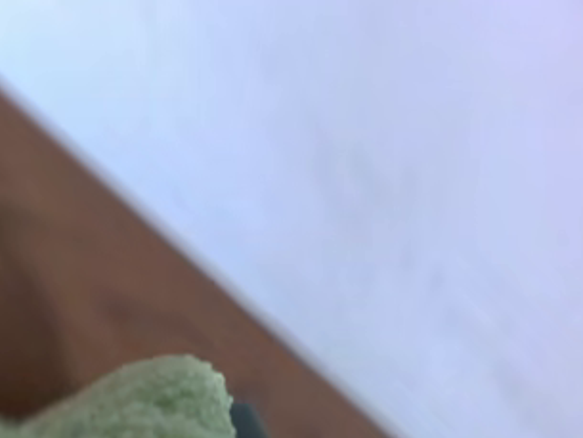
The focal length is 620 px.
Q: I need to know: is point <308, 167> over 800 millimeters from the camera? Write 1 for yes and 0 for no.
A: 0
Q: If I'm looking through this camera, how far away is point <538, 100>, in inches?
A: ~18.4 inches.
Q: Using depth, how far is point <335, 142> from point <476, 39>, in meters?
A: ~0.121 meters.
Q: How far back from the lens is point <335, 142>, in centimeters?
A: ~48.8 centimeters.
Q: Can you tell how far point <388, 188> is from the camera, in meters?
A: ~0.513 meters.
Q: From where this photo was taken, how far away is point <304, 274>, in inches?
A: ~22.4 inches.
